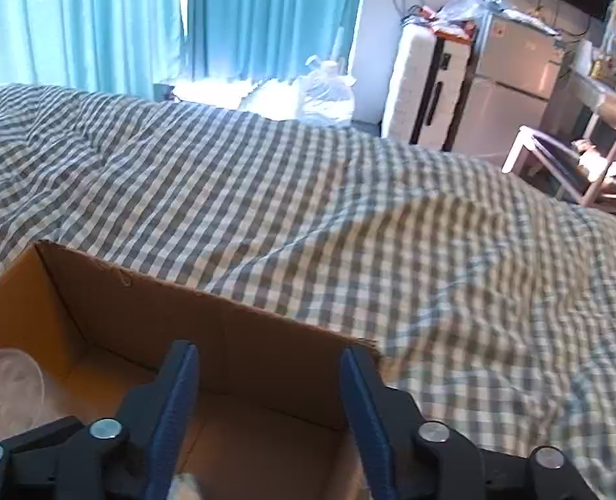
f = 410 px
Q: What is the true 3D distance from the surface at (452, 190) to the surface at (407, 266)?
A: 13.3 cm.
Q: Is the distance from the camera to the surface at (252, 104) smaller than the distance from the camera to the surface at (48, 58)?
A: Nope.
Q: What distance is the surface at (341, 349) from the camera at?
A: 19.0 cm.
Q: Straight-line distance, the surface at (341, 349) to the surface at (48, 58)?
A: 135.3 cm.
Q: Could you tell me how far apart the surface at (288, 190) and the surface at (447, 141) really are?
A: 160.7 cm.
